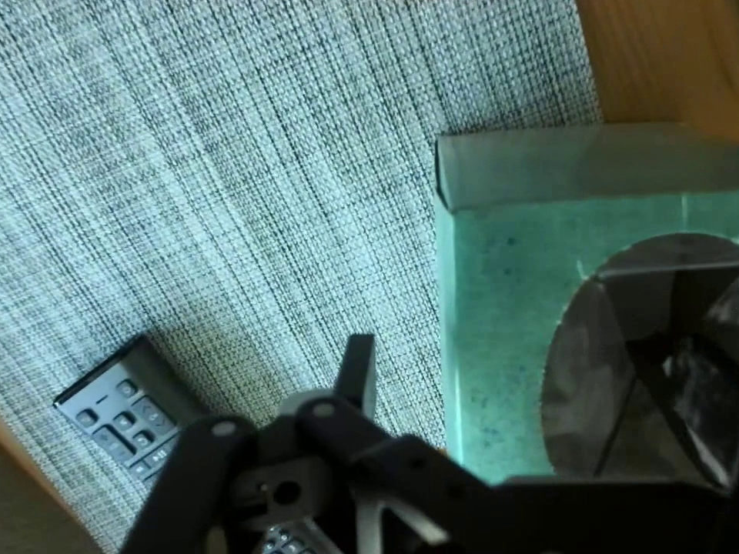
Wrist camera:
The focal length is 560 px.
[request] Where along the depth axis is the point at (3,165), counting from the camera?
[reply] roughly 10.5 inches
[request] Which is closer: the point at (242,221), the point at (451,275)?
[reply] the point at (451,275)
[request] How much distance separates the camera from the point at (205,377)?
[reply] roughly 11.8 inches
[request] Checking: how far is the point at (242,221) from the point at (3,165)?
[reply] roughly 4.2 inches
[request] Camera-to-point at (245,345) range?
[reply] roughly 11.5 inches
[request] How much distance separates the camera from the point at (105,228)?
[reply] roughly 10.8 inches
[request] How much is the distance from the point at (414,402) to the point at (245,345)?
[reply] roughly 3.6 inches
